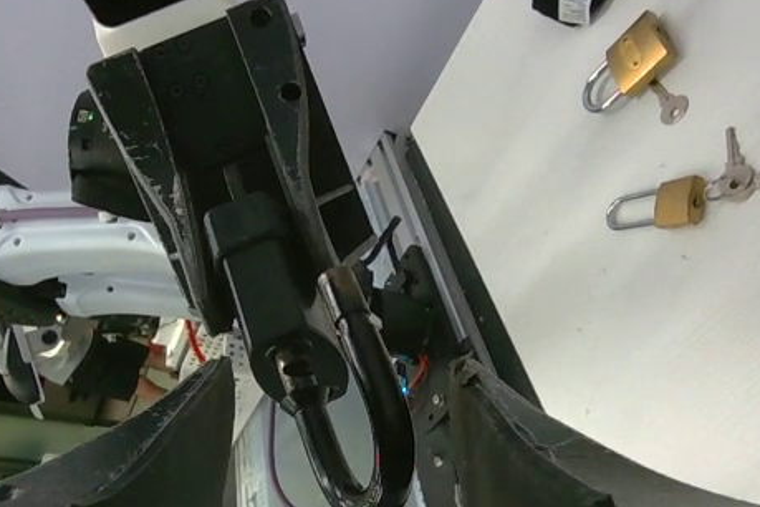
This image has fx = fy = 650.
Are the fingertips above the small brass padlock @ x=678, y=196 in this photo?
No.
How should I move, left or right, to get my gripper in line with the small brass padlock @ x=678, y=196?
Right!
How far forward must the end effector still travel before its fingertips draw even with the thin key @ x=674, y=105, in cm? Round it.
28cm.
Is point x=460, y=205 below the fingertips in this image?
No.
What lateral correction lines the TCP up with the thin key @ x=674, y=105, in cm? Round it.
For the thin key @ x=674, y=105: 22cm to the right.
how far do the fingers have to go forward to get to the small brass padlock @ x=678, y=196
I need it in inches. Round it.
8in along the approach axis.
